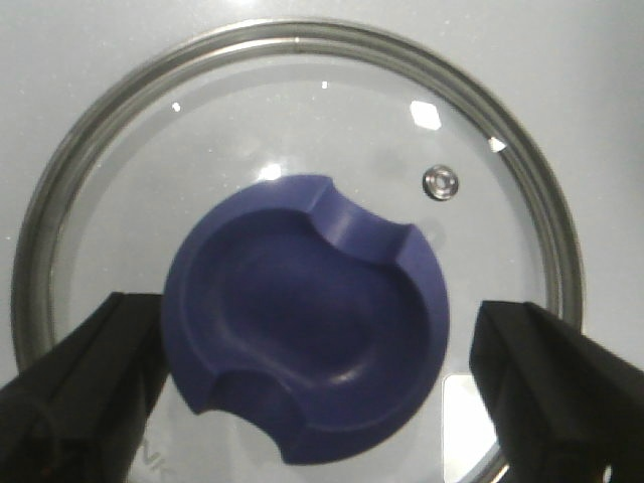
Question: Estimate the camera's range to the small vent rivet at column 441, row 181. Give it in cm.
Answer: I'd estimate 15.6 cm.

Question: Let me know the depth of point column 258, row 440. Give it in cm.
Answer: 15.6 cm or so.

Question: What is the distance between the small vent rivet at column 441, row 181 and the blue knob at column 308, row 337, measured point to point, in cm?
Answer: roughly 7.5 cm

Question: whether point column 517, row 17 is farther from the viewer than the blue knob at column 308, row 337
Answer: Yes

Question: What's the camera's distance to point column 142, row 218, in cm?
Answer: I'd say 15.5 cm.

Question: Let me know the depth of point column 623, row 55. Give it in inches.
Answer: Approximately 6.5 in.

